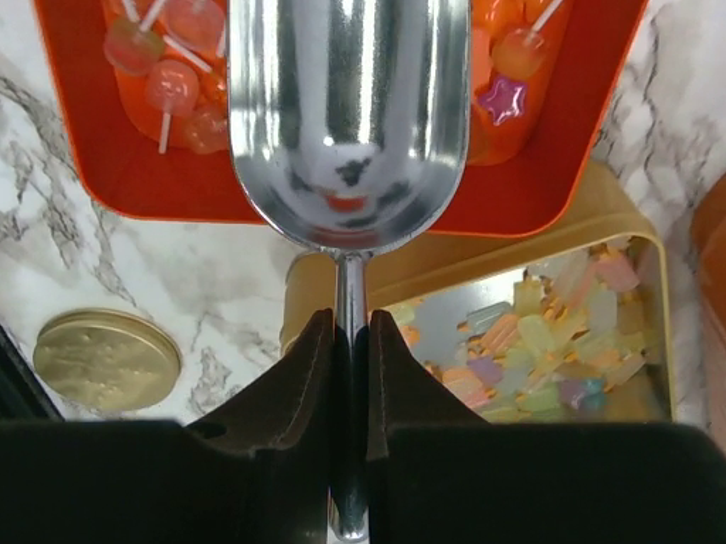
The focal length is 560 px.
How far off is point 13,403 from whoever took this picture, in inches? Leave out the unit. 14.8
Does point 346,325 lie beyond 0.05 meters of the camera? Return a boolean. True
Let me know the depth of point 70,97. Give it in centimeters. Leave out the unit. 18.3
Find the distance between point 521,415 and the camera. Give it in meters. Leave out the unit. 0.379
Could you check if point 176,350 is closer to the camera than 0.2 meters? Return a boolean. False
